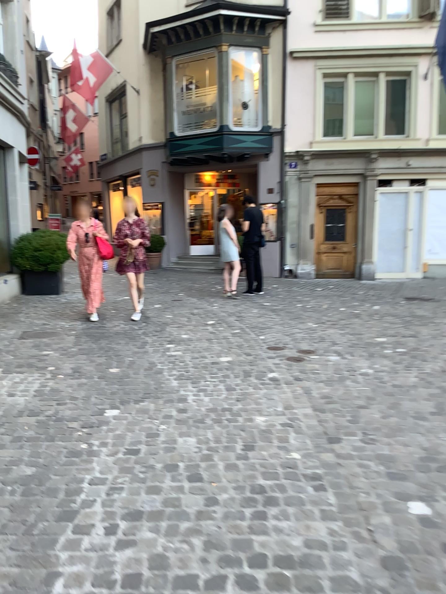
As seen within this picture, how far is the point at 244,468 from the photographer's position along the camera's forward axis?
2648 mm

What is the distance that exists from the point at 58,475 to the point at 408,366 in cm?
319

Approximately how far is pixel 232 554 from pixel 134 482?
0.71m

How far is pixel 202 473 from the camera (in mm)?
2590

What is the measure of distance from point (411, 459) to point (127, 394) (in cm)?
205

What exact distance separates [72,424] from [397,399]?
7.61 ft

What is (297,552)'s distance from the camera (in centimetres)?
198

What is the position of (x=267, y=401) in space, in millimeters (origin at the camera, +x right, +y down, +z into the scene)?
(334, 824, 3656)

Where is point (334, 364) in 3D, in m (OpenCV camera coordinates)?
(1.05, 0.69, 4.60)

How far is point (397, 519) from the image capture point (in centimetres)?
218

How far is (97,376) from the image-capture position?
4.20 meters

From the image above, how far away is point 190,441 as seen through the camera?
2977 mm

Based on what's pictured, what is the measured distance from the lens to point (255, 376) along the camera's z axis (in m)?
4.27

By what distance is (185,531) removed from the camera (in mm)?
2105

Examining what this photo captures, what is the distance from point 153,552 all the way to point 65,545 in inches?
14.3

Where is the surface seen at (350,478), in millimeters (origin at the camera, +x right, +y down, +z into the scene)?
(665, 971, 2547)

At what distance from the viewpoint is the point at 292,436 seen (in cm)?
306
